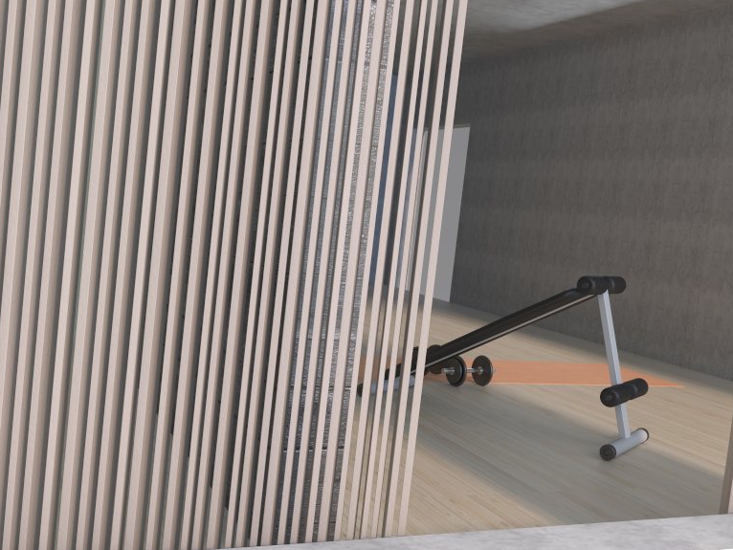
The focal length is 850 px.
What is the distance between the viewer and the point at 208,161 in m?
1.51

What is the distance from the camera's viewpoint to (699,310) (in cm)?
643

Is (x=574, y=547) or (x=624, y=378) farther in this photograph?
(x=624, y=378)

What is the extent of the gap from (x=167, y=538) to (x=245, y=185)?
0.66m

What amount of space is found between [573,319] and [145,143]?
6.69m

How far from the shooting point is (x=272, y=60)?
2408 millimetres

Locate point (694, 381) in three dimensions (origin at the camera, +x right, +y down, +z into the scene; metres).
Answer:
(2.29, 0.74, 5.92)

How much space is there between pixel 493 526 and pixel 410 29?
159 cm

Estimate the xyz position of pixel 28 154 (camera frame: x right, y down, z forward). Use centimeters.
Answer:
(-55, -20, 139)

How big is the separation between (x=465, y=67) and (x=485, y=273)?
2486 mm

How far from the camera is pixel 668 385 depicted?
561 cm

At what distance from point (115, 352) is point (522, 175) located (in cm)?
753

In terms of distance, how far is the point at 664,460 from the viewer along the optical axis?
3.63m

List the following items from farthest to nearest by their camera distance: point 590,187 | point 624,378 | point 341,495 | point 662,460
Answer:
point 590,187
point 624,378
point 662,460
point 341,495

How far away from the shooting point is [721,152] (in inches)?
249

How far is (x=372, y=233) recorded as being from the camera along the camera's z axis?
1.65 meters

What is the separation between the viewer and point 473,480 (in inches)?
120

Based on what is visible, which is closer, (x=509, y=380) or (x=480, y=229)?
(x=509, y=380)

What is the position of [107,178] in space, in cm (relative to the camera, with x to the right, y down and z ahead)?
(-45, -17, 147)

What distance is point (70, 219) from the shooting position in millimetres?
1419

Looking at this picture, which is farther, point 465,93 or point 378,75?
point 465,93

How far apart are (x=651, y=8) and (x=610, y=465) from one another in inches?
177

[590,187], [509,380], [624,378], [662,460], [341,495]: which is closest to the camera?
[341,495]
